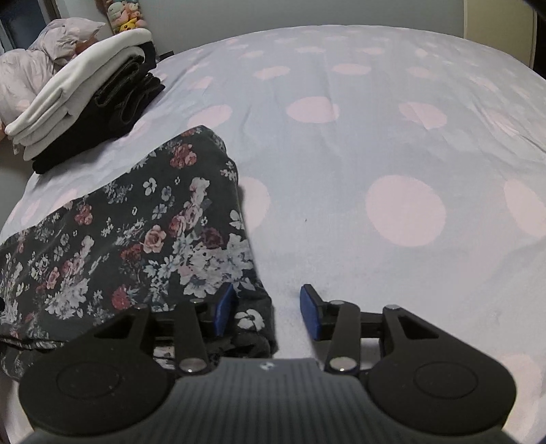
- Determine whether point x=353, y=410 or the bed near x=375, y=137 is closer to the camera.
- That's point x=353, y=410.
- Where along the depth axis is point x=398, y=191, counting from the camera?
- Estimated at 199 millimetres.
- Point x=109, y=138 is it farther from camera than point x=285, y=301? Yes or no?
- Yes.
- From the camera's viewpoint, is point x=191, y=308 closer in than point x=143, y=395? Yes or no?
- No.
- Tell me the distance from the camera to point x=232, y=63.
- It's 510 millimetres away.
- Any idea how far point x=398, y=191 is from the bed near x=375, y=137?
- Looks like 82 millimetres.
